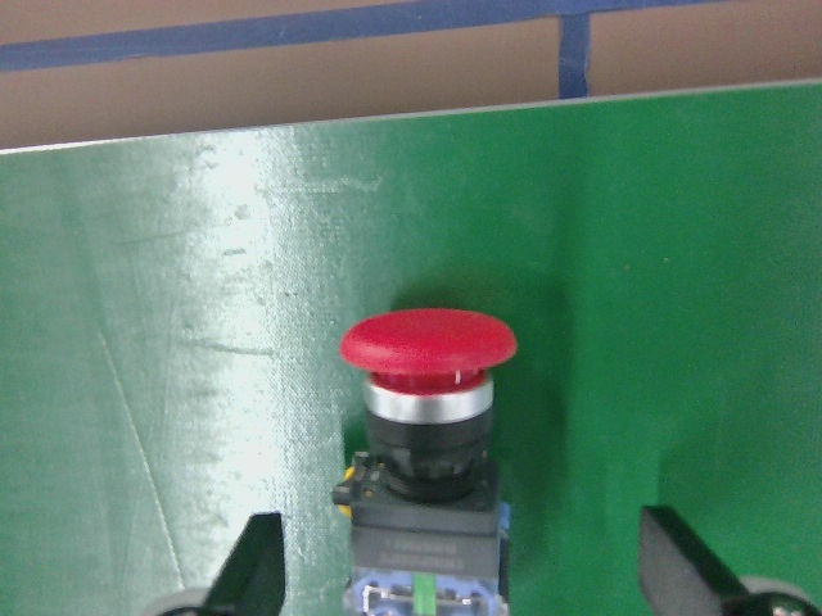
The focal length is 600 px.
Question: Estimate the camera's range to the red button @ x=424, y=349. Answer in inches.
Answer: around 5.1 in

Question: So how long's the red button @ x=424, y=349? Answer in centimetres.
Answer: around 4.0 cm

